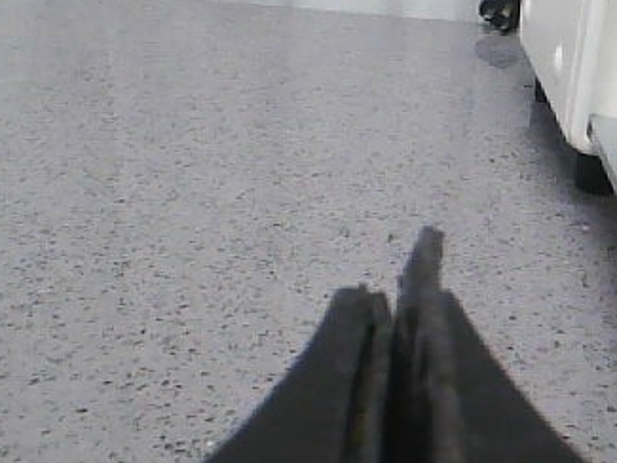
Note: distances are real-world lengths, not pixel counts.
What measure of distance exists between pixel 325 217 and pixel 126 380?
13.2 cm

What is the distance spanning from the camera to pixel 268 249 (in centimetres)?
36.5

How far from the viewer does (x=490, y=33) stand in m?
0.726

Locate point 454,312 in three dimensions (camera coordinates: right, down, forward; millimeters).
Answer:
(17, 10, 111)

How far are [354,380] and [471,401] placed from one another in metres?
0.013

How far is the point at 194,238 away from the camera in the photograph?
1.225ft

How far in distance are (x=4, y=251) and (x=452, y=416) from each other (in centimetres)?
30.0

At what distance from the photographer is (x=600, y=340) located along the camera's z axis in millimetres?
312

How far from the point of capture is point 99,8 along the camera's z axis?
0.730m

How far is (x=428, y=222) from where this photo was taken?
1.289 feet

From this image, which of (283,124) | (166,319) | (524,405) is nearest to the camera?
(524,405)

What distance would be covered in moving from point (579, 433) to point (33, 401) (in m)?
0.155

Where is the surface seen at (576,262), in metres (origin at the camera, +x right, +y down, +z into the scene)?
(0.106, 0.013, 0.363)

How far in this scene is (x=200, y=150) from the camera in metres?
0.460

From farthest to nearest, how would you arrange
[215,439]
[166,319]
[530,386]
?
[166,319]
[530,386]
[215,439]

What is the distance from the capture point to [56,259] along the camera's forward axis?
354 millimetres

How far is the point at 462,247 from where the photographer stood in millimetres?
371

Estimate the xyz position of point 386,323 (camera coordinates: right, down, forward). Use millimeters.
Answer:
(10, 12, 119)

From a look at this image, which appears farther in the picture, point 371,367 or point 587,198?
point 587,198

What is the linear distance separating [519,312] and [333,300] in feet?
0.725

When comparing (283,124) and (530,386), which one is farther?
(283,124)

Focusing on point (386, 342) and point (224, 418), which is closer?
point (386, 342)
